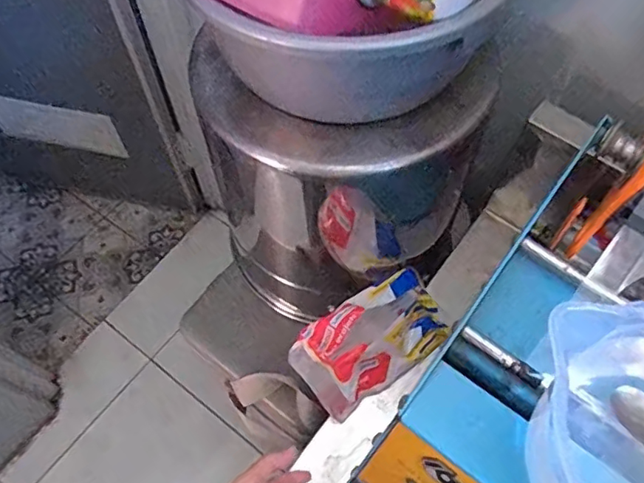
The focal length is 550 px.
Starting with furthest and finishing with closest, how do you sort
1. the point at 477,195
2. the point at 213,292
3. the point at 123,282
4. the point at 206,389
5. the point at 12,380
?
the point at 123,282
the point at 206,389
the point at 12,380
the point at 213,292
the point at 477,195

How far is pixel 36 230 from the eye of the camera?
5.080 feet

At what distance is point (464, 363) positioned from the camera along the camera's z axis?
0.330 m

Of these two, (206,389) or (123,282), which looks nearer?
(206,389)

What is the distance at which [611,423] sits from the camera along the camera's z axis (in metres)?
0.286

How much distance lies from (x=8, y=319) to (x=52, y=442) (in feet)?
1.268

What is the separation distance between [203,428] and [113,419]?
0.217 m

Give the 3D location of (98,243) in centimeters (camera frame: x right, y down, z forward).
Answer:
(-62.1, 0.5, 153.0)

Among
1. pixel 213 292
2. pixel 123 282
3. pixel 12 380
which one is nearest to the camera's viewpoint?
pixel 213 292

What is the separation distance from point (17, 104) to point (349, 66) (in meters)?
1.333

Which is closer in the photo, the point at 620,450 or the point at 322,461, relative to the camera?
the point at 620,450

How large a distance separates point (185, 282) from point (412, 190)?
3.005ft

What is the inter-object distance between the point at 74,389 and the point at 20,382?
0.155m

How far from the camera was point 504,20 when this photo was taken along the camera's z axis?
0.556 m

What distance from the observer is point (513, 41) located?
579 millimetres

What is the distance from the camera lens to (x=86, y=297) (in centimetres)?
147.3

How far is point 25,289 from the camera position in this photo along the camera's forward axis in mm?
1491

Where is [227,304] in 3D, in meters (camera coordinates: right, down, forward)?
(-0.139, 0.093, 0.813)

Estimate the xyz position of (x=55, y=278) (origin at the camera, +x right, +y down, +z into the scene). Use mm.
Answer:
(-724, 99, 1498)

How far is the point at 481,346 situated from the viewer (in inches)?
12.70

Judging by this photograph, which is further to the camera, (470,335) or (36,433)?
(36,433)

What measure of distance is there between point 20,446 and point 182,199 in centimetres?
72.0

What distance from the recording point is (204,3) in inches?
16.70
